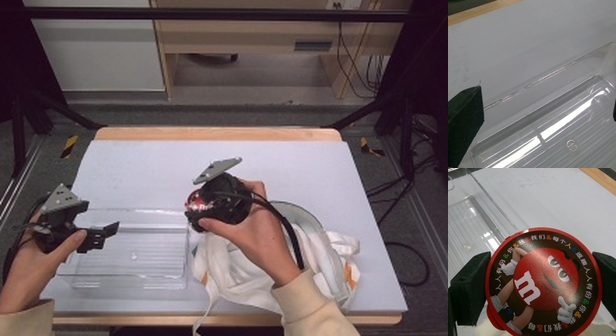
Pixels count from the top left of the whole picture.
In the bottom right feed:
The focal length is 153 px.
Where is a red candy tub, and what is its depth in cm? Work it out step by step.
Position in the image: (542, 283)
Opposite edges: (486, 281), (600, 281)
Size in pixels = 600 - 486 = 114 px
True size ≈ 5.6 cm
Distance from the camera = focal length * true size / size in pixels = 153 * 5.6 / 114 = 7.5 cm
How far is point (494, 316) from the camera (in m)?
0.070
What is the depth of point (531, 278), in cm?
7.2
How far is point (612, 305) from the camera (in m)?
0.068
